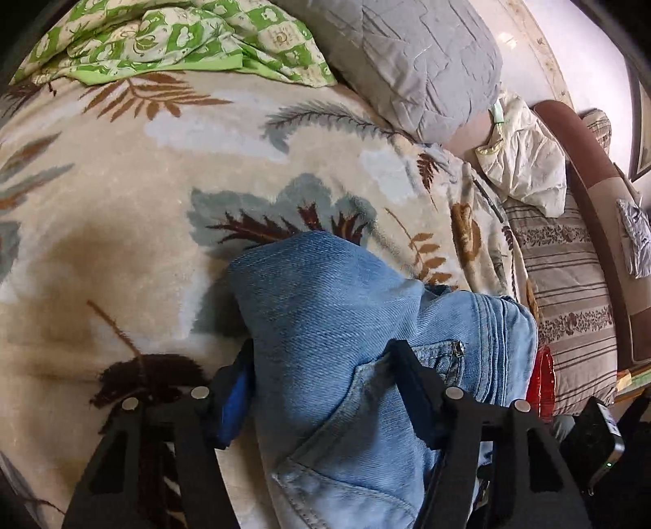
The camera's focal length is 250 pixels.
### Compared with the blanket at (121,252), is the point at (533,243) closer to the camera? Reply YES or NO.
NO

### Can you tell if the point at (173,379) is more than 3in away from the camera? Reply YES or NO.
YES

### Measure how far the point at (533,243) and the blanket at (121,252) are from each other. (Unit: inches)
31.8in

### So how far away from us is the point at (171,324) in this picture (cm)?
10.5cm

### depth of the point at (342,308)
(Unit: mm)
94mm

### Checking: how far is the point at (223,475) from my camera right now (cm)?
8.8cm

